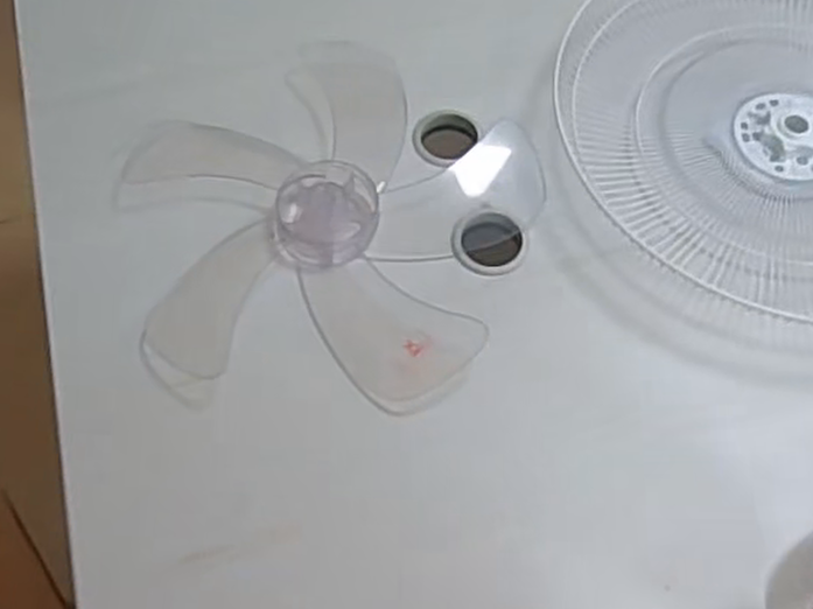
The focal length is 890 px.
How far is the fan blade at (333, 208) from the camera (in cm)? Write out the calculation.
Edge pixels: (123, 182), (543, 182)
Real size ≈ 38.0 cm
Apparent size = 543 - 123 = 420 px
Depth = focal length × real size / apparent size = 890 × 38.0 / 420 = 80.5 cm
